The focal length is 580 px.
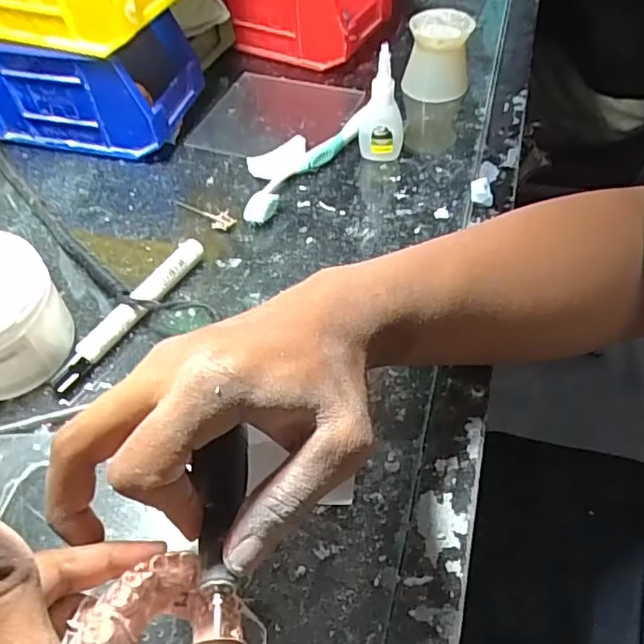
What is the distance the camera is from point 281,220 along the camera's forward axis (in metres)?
0.465

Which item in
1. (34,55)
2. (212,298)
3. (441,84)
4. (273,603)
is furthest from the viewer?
(441,84)

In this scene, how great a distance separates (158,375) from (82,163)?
36.5 centimetres

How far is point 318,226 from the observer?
45.8 cm

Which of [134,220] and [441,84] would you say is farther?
[441,84]

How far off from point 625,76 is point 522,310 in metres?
0.836

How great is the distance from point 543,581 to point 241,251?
0.383m

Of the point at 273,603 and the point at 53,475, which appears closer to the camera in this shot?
the point at 53,475

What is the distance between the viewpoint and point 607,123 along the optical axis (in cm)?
102.7

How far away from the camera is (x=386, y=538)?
29.6cm

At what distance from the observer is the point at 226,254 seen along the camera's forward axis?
44.0cm

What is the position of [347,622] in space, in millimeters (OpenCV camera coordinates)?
(13, 147, 267)

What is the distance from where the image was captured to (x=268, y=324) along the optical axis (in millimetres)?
251

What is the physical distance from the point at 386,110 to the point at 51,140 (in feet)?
0.969

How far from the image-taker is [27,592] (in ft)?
0.559

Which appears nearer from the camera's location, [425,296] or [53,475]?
[53,475]

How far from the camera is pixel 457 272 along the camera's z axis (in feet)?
1.002

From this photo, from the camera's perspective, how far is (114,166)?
0.516 metres

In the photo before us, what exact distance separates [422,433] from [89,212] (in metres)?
0.326

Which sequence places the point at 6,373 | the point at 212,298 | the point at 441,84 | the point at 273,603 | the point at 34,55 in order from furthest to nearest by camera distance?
the point at 441,84 > the point at 34,55 > the point at 212,298 > the point at 6,373 > the point at 273,603

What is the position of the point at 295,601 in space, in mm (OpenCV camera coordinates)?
(-13, 140, 274)

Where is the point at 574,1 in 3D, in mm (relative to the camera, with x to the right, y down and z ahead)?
(333, -417, 829)

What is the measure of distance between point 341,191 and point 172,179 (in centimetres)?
14.3
